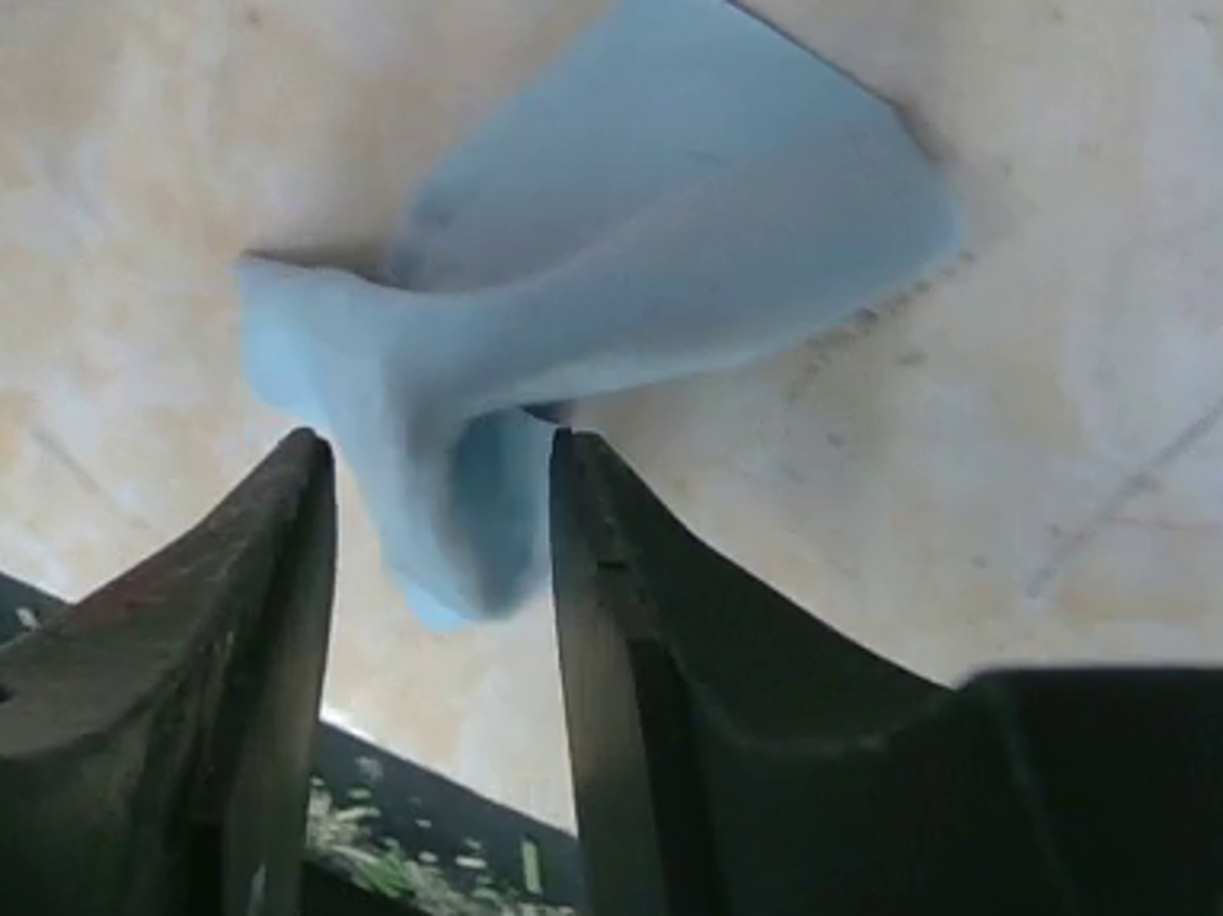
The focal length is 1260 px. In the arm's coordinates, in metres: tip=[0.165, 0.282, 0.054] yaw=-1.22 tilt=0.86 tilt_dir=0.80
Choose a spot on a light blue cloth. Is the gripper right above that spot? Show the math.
Light blue cloth: pixel (691, 196)
Going straight down, the gripper lands at: (589, 386)
Gap right in the picture ≈ 0.018 m
Gap up in the picture ≈ 0.030 m
Picture right, in the arm's axes = (cos(yaw), sin(yaw)) = (cos(-1.22), sin(-1.22)) = (0.344, -0.939)
Picture up, in the arm's axes = (-sin(yaw), cos(yaw)) = (0.939, 0.344)
Move = gap right · picture right + gap up · picture up = 0.018 · (0.344, -0.939) + 0.030 · (0.939, 0.344) = (0.034, -0.007) m
Target = tip + move = (0.165, 0.282) + (0.034, -0.007) = (0.199, 0.275) m
Distance to move = √(0.034² + (-0.007)²) = 0.035 m
Lined up (within 0.02 m)? 0.035 ≥ 0.02, so no
